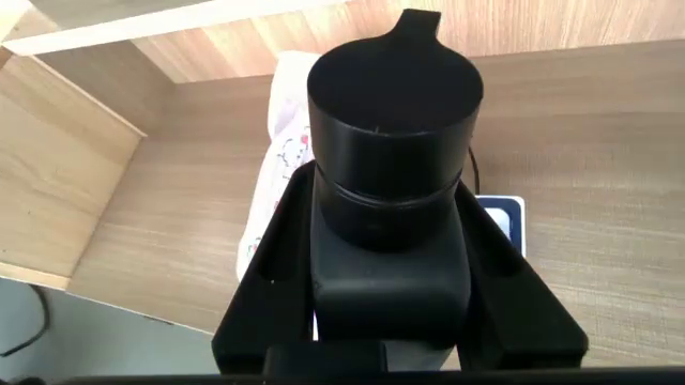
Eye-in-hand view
Query: How far away from the viewer does the spot at pixel 597,350 sit?
Result: 13.9in
Query: Based on this photo, what's the distance between the spot at pixel 552,277 and the spot at pixel 186,187?
Result: 22.5in
Query: The spot at pixel 571,267 and the spot at pixel 124,272: which of them is farther from the lens?
Result: The spot at pixel 124,272
